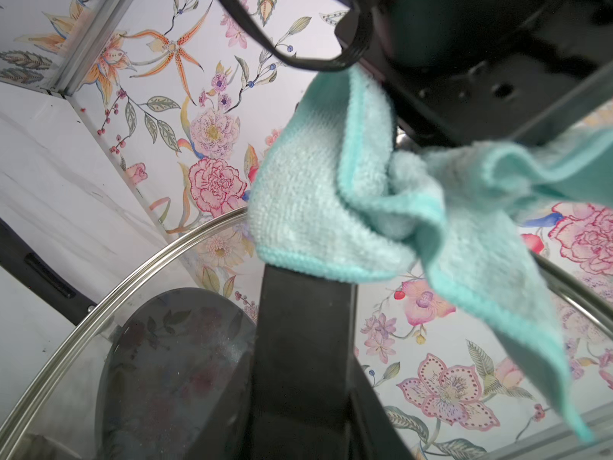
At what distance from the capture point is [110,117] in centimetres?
61.9

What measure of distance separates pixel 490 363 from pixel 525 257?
0.596 meters

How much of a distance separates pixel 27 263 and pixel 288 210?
0.333 m

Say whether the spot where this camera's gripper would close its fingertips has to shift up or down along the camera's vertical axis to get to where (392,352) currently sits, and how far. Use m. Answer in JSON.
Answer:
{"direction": "down", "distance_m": 0.198}

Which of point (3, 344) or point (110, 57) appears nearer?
point (3, 344)

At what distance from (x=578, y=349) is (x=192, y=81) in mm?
913

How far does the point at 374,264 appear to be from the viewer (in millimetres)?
77

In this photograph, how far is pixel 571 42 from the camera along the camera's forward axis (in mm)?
80

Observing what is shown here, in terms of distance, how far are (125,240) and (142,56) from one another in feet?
1.354

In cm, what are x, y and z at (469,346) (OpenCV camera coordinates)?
(32.4, 21.6, 53.4)

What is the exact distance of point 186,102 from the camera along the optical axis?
577 millimetres

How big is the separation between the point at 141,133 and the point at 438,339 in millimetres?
804

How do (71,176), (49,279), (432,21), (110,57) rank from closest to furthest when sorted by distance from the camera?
1. (432,21)
2. (49,279)
3. (71,176)
4. (110,57)

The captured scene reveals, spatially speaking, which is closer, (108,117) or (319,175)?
(319,175)

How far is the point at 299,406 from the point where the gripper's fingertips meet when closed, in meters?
0.023

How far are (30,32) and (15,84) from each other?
4.92 inches

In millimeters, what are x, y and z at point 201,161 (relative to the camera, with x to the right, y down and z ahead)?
(-250, -150, 593)

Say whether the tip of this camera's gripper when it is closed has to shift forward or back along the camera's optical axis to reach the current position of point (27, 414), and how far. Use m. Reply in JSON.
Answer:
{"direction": "forward", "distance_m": 0.046}

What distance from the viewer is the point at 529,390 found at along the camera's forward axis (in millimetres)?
519

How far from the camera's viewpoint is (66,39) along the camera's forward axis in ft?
1.776

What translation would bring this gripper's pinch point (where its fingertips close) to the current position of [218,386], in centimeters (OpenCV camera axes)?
(-12.0, 15.5, 26.2)

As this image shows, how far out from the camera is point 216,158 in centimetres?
58.5

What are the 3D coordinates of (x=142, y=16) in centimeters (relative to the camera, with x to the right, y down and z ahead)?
(-38.0, -46.1, 56.3)

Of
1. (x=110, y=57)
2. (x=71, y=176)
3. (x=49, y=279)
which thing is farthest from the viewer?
(x=110, y=57)

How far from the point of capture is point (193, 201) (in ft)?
2.005

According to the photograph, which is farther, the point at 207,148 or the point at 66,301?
the point at 207,148

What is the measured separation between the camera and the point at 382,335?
0.572 metres
